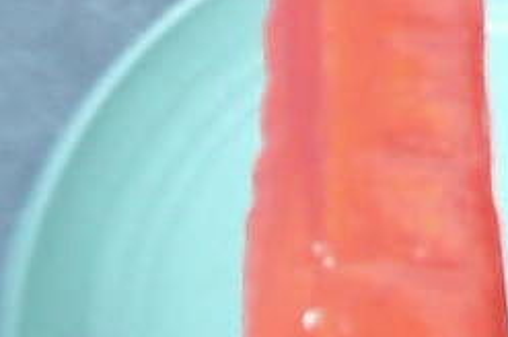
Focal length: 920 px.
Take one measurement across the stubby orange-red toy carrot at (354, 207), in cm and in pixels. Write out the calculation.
True span ≈ 2.9 cm
Opposite edges: (254, 207), (494, 207)
Span in pixels = 494 - 254 = 240 px
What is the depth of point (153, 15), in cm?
26.8
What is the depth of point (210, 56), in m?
0.244
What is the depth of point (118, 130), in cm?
23.7
